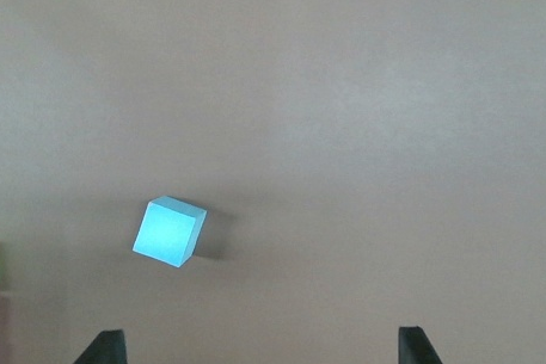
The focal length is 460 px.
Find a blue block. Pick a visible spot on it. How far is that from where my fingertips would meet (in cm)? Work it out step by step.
Where the fingertips would meet: at (264, 334), depth ≈ 16.4 cm
Blue block: at (170, 227), depth ≈ 52.8 cm
Ahead = object depth − fingertip depth = 52.8 − 16.4 = 36.4 cm
Right of the fingertips ≈ -13.1 cm
Down from the fingertips ≈ 1.0 cm
Straight-line distance = √(ahead² + right² + down²) = √(36.4² + (-13.1)² + 1.0²) = 38.7 cm
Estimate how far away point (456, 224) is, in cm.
57.5
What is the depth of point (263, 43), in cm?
57.3
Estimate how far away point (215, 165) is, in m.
0.583
